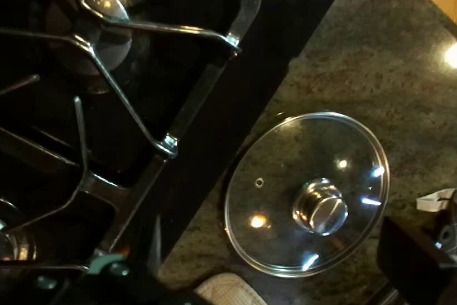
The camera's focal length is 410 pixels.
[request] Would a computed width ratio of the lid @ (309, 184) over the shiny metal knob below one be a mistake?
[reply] yes
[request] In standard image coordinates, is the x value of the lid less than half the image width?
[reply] no
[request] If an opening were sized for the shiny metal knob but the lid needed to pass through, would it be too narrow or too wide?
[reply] too narrow
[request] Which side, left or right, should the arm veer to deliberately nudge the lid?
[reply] right
